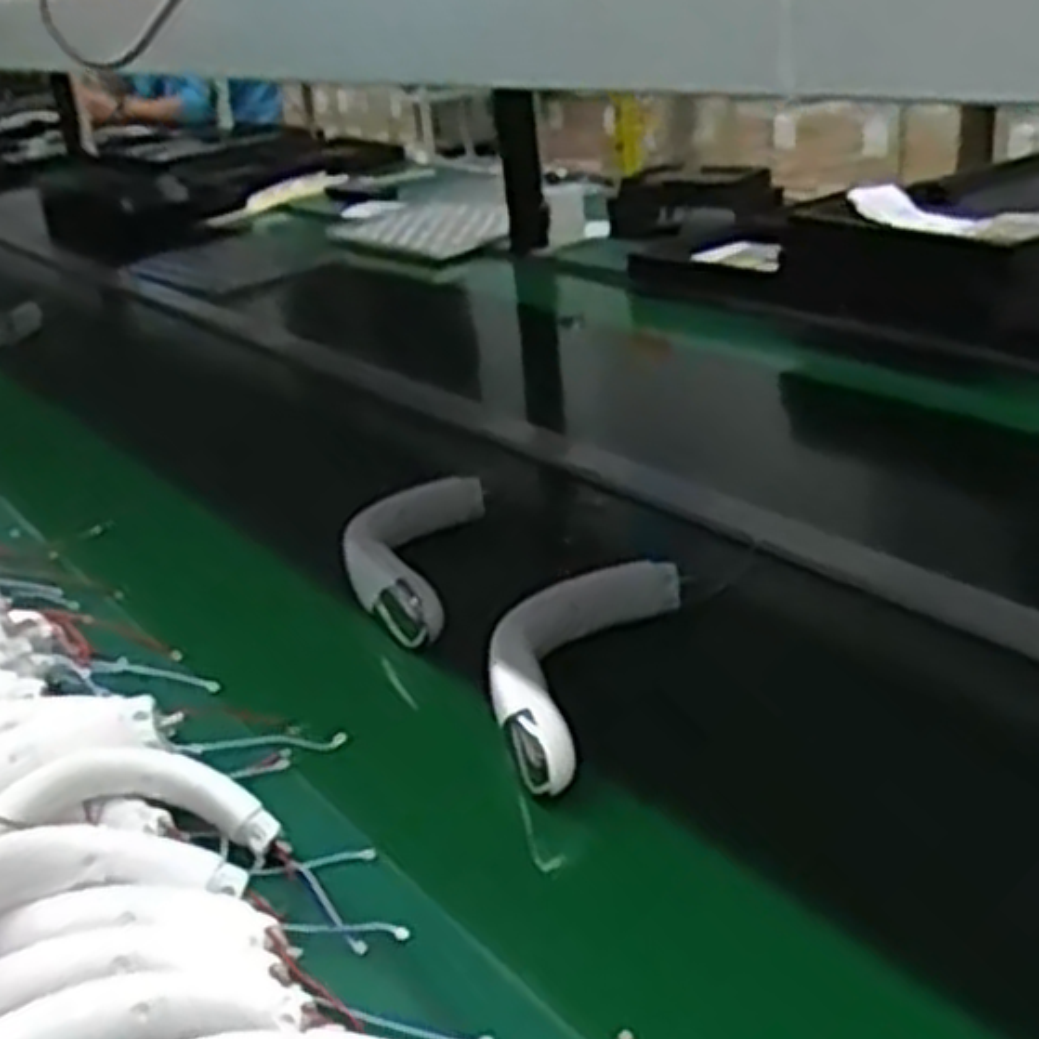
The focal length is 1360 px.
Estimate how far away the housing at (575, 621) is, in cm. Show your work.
Opposite edges: (670, 562), (528, 792)
Physical size ≈ 17.0 cm
Size in the image = sqrt((670 - 528)^2 + (792 - 562)^2) = 270 px
Depth = focal length * physical size / size in the image = 1360 * 17.0 / 270 = 85.6 cm
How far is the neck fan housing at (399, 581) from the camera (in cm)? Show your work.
Opposite edges: (414, 485), (414, 650)
Physical size ≈ 12.6 cm
Size in the image = 650 - 485 = 165 px
Depth = focal length * physical size / size in the image = 1360 * 12.6 / 165 = 103.9 cm
